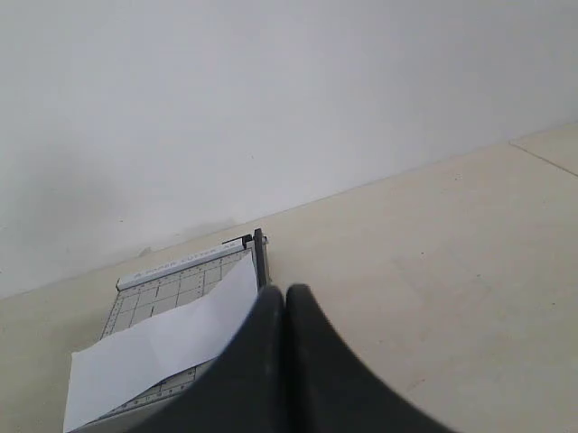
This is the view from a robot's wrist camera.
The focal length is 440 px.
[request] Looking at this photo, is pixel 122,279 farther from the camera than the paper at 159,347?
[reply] yep
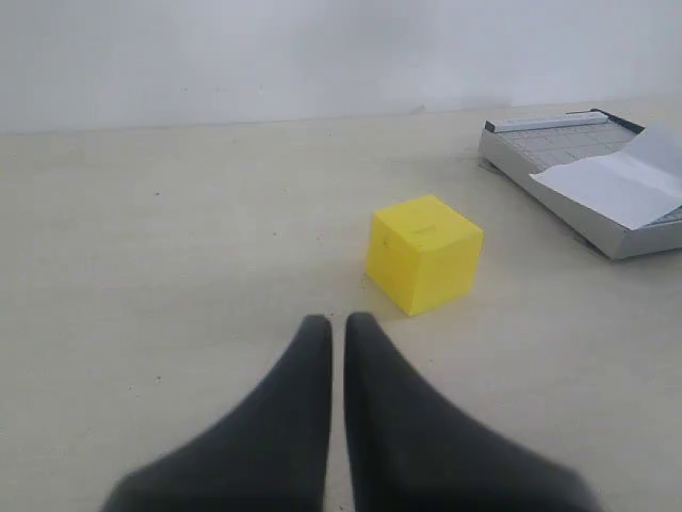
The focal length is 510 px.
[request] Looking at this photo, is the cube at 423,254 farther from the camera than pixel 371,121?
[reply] nope
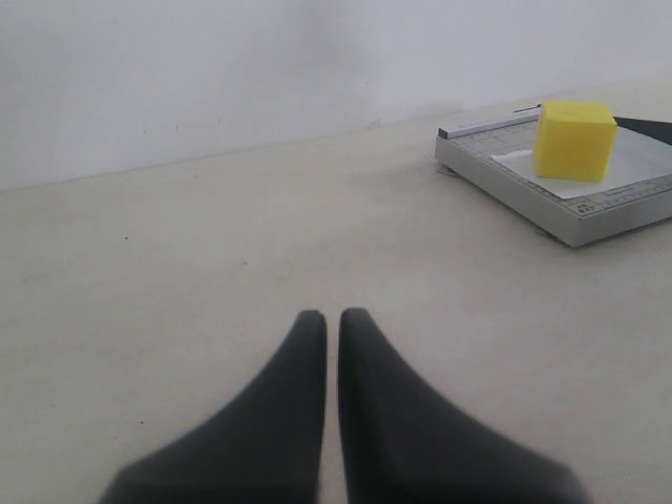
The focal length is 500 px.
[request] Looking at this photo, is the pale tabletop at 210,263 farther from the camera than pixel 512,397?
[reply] yep
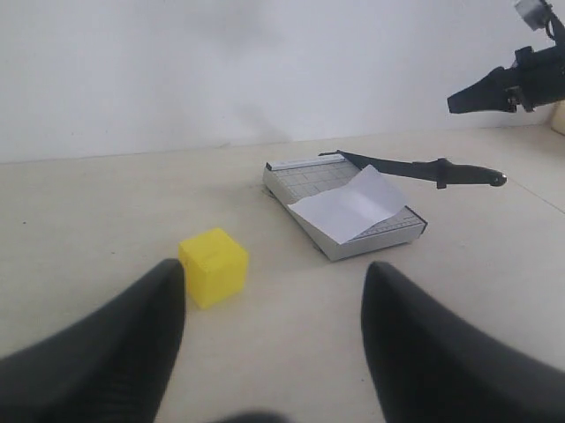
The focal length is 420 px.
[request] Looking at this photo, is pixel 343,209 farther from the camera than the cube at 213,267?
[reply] yep
